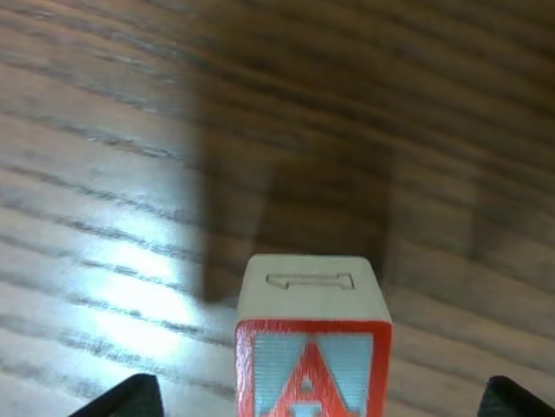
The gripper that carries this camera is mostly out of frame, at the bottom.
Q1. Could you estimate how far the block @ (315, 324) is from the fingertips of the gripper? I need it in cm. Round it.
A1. It measures 2 centimeters.

